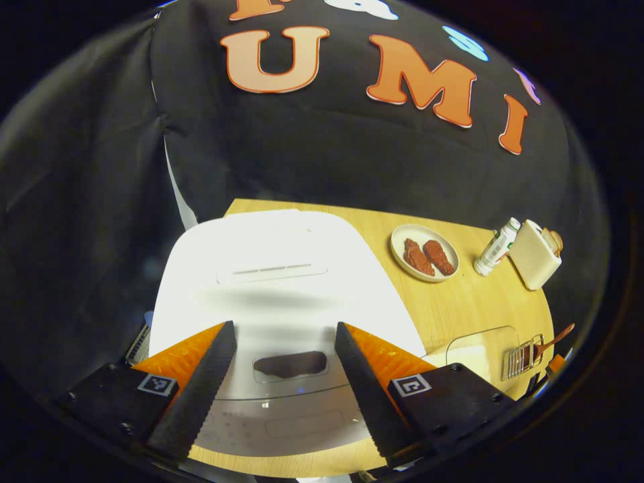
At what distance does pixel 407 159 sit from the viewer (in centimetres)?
55.6

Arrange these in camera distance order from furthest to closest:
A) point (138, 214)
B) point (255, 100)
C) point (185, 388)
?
point (138, 214) → point (255, 100) → point (185, 388)

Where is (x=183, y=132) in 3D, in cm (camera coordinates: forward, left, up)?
(53.4, 45.3, 43.5)

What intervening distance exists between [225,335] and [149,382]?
76 millimetres

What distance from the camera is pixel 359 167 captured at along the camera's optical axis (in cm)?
59.6

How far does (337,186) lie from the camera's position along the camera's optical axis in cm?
65.5

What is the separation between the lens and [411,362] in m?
0.095

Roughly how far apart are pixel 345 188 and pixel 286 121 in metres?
0.292

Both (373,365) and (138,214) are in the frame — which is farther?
(138,214)

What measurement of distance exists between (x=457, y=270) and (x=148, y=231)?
996 millimetres

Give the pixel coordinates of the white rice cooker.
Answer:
(278, 282)

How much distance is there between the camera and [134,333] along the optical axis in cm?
54.3

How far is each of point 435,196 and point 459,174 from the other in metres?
0.127

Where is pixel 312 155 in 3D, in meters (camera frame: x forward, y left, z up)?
(0.582, 0.018, 0.282)

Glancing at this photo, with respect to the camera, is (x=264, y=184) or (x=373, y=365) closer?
(x=373, y=365)

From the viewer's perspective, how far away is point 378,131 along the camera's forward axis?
0.504 meters

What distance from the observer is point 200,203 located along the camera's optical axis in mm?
791

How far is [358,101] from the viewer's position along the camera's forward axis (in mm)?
443
